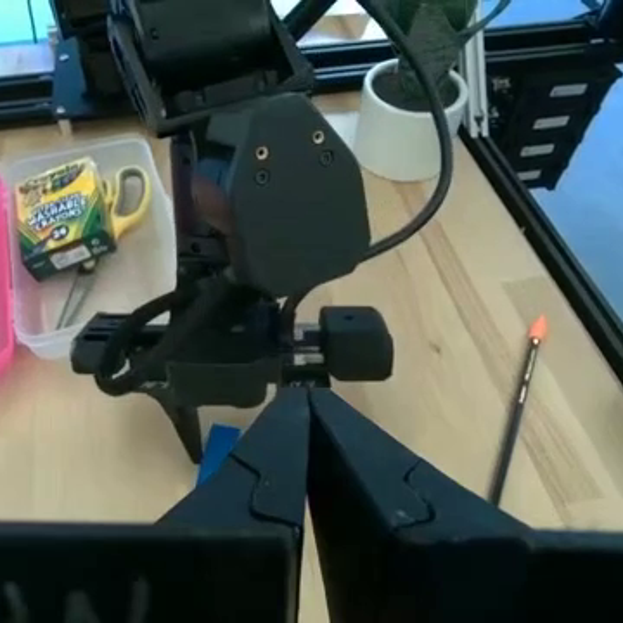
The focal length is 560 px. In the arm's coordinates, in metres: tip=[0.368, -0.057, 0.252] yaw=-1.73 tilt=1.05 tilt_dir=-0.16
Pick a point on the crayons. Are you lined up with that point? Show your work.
Crayons: at (61, 213)
Spot straight below the gripper: below the image
Offset right in the image ≈ -0.173 m
Offset up in the image ≈ 0.309 m
Image right, in the arm's axes = (cos(yaw), sin(yaw)) = (cos(-1.73), sin(-1.73)) = (-0.159, -0.987)
Image up, in the arm's axes = (-sin(yaw), cos(yaw)) = (0.987, -0.159)
Move = offset right · image right + offset up · image up = -0.173 · (-0.159, -0.987) + 0.309 · (0.987, -0.159) = (0.332, 0.122) m
New position = tip + move = (0.368, -0.057) + (0.332, 0.122) = (0.700, 0.065) m
Distance to move = √(0.332² + 0.122²) = 0.354 m
Lined up (within 0.02 m)? 0.354 ≥ 0.02, so no
